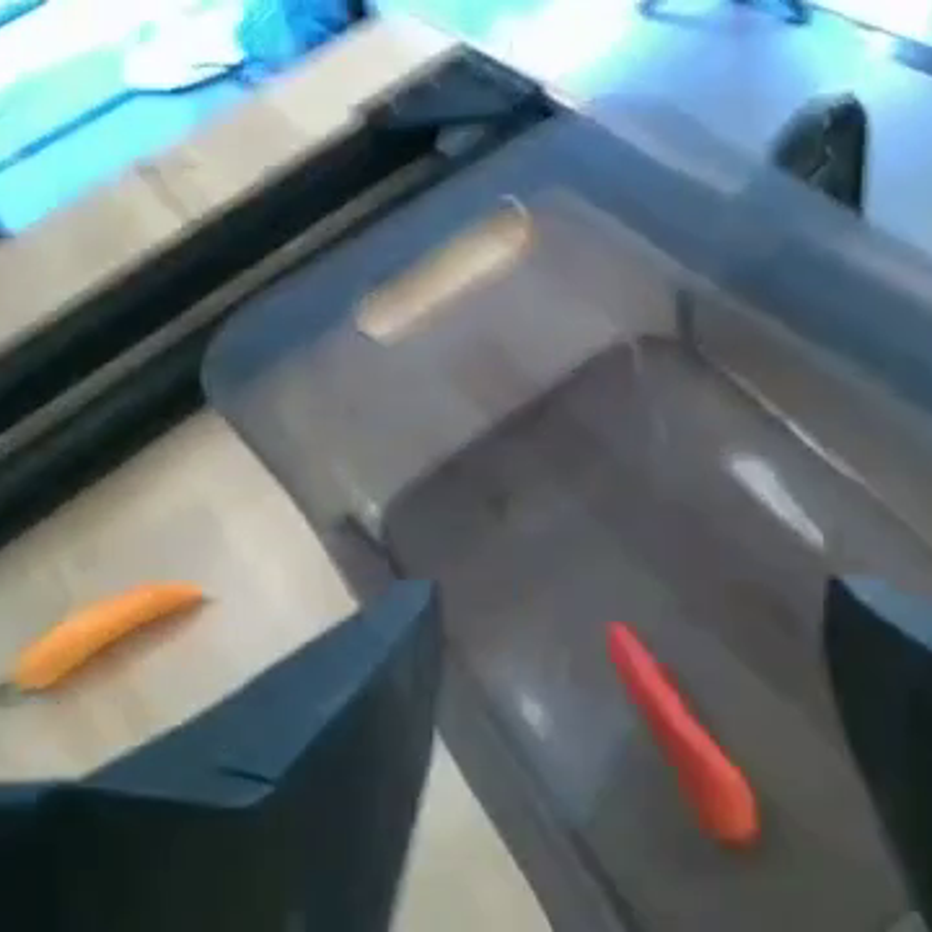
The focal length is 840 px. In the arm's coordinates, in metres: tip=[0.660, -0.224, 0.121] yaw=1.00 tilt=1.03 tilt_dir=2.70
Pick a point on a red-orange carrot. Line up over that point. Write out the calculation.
Red-orange carrot: at (676, 739)
Going straight down, the gripper lands at: (717, 834)
Gap right in the picture ≈ -0.008 m
Gap up in the picture ≈ 0.021 m
Picture right, in the arm's axes = (cos(yaw), sin(yaw)) = (cos(1.00), sin(1.00)) = (0.540, 0.841)
Picture up, in the arm's axes = (-sin(yaw), cos(yaw)) = (-0.841, 0.540)
Move = gap right × picture right + gap up × picture up = -0.008 × (0.540, 0.841) + 0.021 × (-0.841, 0.540) = (-0.022, 0.005) m
Target = tip + move = (0.660, -0.224) + (-0.022, 0.005) = (0.638, -0.219) m
Distance to move = √((-0.022)² + 0.005²) = 0.023 m
Already lined up (within 0.02 m)? 0.023 ≥ 0.02, so no
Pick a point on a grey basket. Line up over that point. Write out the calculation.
Grey basket: at (529, 519)
Going straight down, the gripper lands at: (717, 834)
Gap right in the picture ≈ -0.048 m
Gap up in the picture ≈ 0.093 m
Picture right, in the arm's axes = (cos(yaw), sin(yaw)) = (cos(1.00), sin(1.00)) = (0.540, 0.841)
Picture up, in the arm's axes = (-sin(yaw), cos(yaw)) = (-0.841, 0.540)
Move = gap right × picture right + gap up × picture up = -0.048 × (0.540, 0.841) + 0.093 × (-0.841, 0.540) = (-0.104, 0.010) m
Target = tip + move = (0.660, -0.224) + (-0.104, 0.010) = (0.556, -0.214) m
Distance to move = √((-0.104)² + 0.010²) = 0.104 m
Already lined up (within 0.02 m)? 0.104 ≥ 0.02, so no
